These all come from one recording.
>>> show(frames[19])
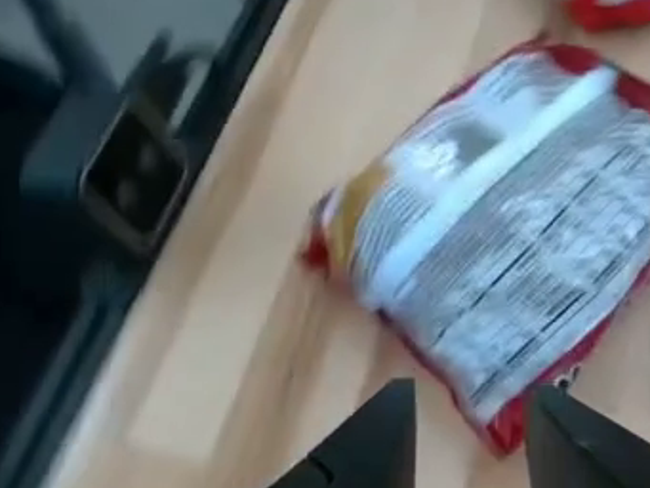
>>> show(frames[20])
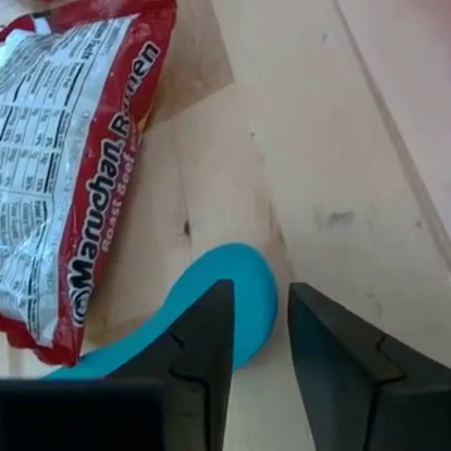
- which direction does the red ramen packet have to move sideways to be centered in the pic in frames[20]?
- Right
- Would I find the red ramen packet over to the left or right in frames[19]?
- Right
